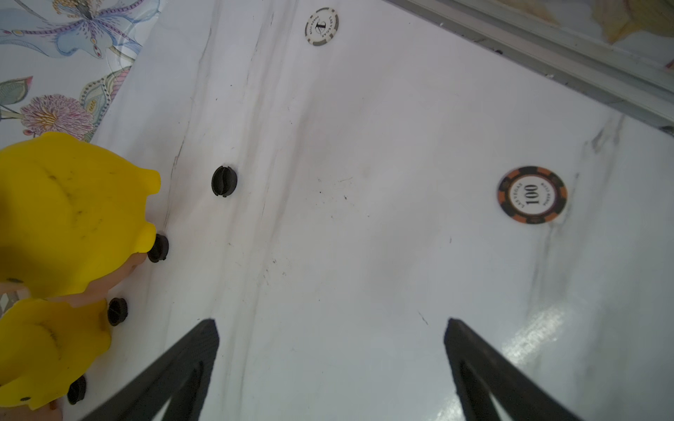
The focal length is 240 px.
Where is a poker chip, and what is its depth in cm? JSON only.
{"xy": [532, 193], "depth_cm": 17.5}
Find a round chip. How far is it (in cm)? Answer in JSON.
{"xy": [321, 27], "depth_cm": 26.6}
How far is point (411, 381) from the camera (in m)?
0.191
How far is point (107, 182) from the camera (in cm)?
19.0
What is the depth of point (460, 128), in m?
0.199
